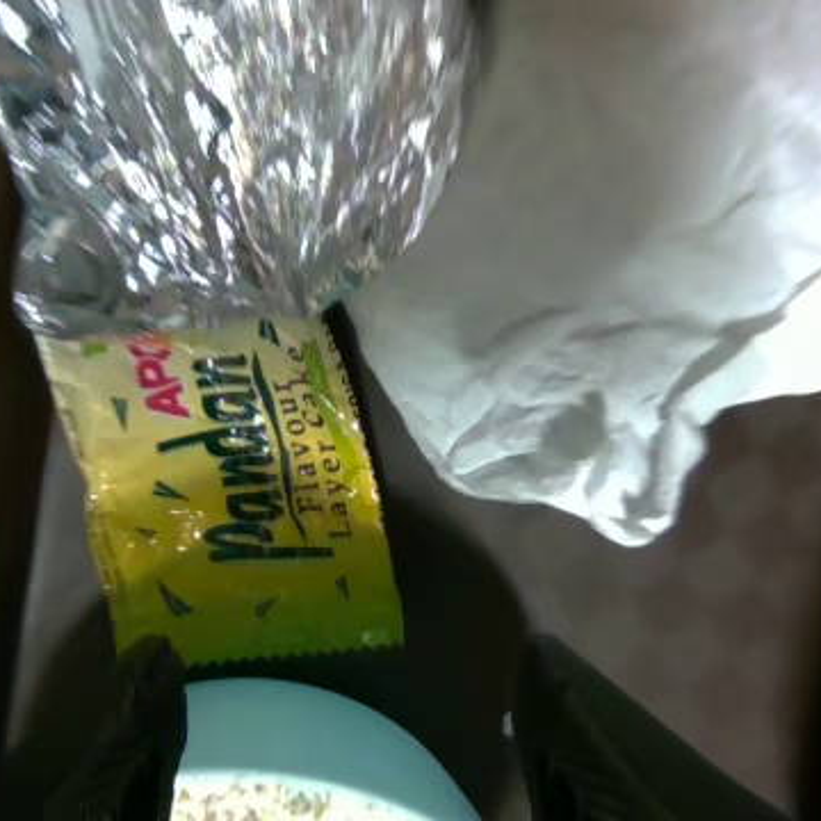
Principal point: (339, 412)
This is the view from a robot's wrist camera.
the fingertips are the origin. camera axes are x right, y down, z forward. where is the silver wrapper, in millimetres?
(-9, -62, 6)
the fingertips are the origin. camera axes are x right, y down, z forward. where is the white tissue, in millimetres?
(56, -58, 29)
